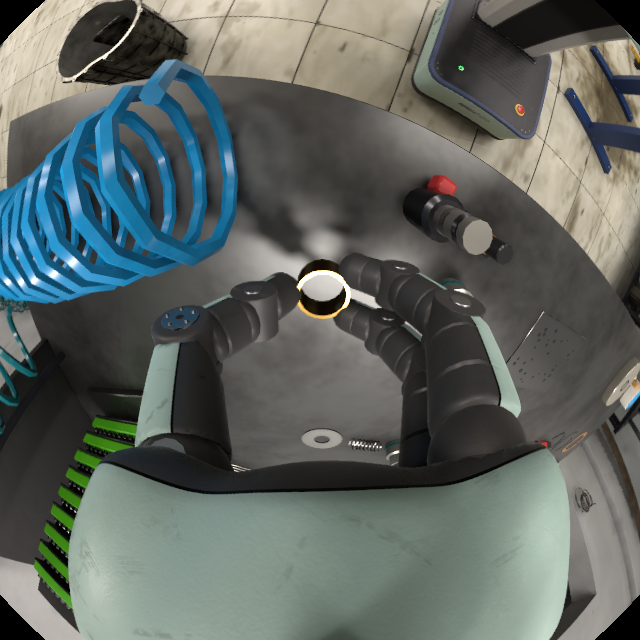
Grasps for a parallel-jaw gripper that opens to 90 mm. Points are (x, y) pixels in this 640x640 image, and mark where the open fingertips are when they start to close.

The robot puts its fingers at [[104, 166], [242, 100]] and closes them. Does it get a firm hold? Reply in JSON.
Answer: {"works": true}

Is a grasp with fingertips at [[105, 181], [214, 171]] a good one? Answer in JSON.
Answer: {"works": true}

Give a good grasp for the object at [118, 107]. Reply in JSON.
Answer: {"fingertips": [[125, 232], [239, 231]]}

